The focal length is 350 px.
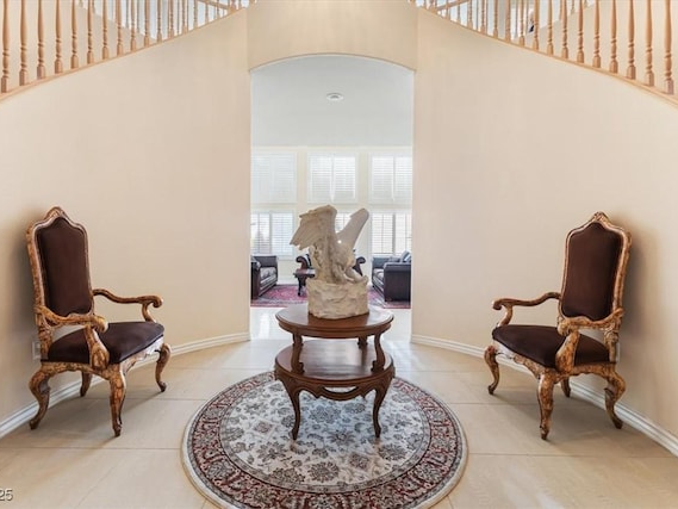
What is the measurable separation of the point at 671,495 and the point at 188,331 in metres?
3.49

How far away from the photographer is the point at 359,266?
25.1 ft

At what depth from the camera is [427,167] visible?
144 inches

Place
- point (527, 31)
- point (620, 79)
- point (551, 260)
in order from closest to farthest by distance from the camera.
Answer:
point (620, 79) → point (551, 260) → point (527, 31)

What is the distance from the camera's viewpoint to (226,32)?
3.47 meters

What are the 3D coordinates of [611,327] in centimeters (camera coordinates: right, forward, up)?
(161, 211, -43)

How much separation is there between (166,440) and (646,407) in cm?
286

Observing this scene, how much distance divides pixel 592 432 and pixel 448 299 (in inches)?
63.9

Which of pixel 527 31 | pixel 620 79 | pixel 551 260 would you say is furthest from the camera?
pixel 527 31

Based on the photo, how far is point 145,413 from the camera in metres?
2.25

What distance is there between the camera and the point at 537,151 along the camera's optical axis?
2.86 metres

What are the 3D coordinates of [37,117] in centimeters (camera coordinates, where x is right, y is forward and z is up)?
(-192, 214, 87)

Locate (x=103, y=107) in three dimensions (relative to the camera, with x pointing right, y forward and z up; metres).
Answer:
(-1.81, 2.59, 1.13)

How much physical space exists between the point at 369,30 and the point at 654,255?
123 inches

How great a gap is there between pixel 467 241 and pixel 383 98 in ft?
8.24

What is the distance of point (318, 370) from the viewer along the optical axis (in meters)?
2.04

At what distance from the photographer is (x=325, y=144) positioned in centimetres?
775

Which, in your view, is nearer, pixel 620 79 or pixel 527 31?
pixel 620 79

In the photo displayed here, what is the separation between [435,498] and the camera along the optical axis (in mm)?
1577

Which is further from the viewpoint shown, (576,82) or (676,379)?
(576,82)

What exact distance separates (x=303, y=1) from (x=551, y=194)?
9.87 feet

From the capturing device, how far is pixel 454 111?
136 inches

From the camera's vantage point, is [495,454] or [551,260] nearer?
[495,454]
